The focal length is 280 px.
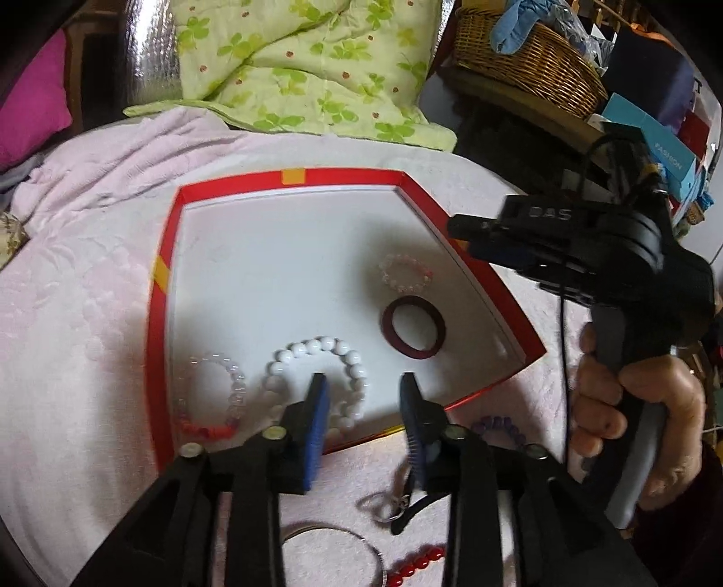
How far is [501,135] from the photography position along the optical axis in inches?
31.81

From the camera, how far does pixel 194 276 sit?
191mm

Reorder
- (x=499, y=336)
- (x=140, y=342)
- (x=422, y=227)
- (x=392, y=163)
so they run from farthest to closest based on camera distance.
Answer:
1. (x=392, y=163)
2. (x=422, y=227)
3. (x=499, y=336)
4. (x=140, y=342)

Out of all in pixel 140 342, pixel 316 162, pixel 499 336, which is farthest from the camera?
pixel 316 162

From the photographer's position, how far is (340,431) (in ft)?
0.48

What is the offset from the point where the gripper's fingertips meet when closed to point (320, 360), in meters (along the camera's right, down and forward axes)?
(-0.025, -0.003, 0.041)

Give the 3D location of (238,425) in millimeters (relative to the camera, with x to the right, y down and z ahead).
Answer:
(-68, 65, 135)

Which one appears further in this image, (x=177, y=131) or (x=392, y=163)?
(x=392, y=163)

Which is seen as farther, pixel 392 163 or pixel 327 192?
pixel 392 163

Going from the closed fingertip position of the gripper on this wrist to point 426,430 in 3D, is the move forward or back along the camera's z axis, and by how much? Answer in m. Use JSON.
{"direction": "back", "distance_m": 0.049}

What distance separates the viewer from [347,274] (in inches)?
8.68

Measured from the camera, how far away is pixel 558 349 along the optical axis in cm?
23.1

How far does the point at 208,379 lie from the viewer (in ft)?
0.48

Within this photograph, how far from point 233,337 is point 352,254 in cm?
12.2

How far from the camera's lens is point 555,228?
10.2 cm

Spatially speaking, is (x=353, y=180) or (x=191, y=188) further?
(x=353, y=180)

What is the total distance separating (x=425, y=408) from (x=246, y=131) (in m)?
0.54

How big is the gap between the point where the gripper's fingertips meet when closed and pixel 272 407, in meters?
0.06

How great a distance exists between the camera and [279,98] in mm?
497

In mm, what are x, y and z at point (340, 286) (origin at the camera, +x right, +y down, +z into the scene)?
(-16, -18, 212)

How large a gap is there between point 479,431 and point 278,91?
2.493ft

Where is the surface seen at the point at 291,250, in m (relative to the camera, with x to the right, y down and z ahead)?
(-0.059, -0.050, 0.225)

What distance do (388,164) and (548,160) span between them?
69.5 centimetres

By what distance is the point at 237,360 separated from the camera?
159mm

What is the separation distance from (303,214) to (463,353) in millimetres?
195

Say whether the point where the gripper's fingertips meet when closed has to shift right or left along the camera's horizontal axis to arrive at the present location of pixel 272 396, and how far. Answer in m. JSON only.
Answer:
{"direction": "left", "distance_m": 0.051}

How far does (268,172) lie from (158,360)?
0.22 meters
